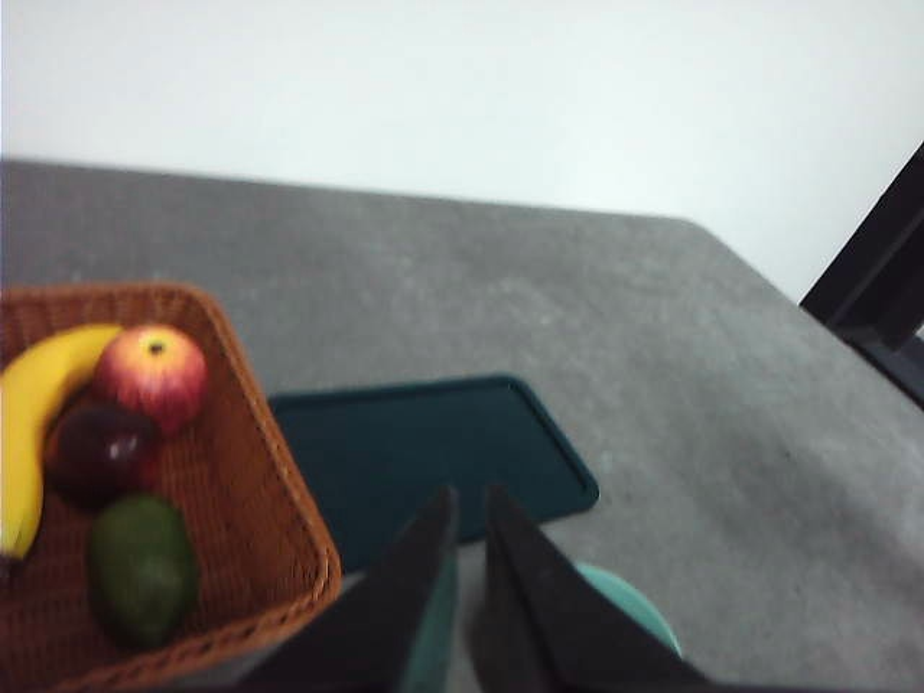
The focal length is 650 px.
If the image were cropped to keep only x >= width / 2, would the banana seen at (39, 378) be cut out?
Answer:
yes
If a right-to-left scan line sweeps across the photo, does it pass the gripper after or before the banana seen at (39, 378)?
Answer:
before
